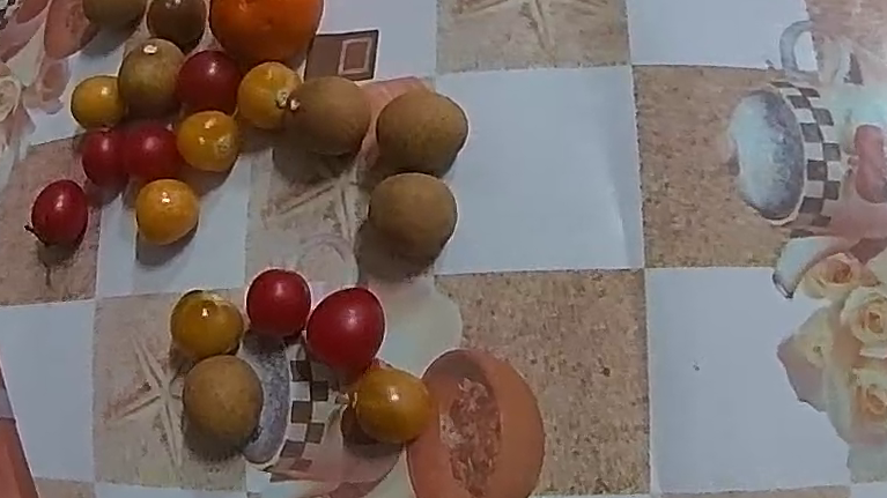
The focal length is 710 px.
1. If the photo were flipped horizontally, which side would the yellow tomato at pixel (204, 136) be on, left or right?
right
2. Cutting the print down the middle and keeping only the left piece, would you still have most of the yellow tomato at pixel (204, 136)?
yes
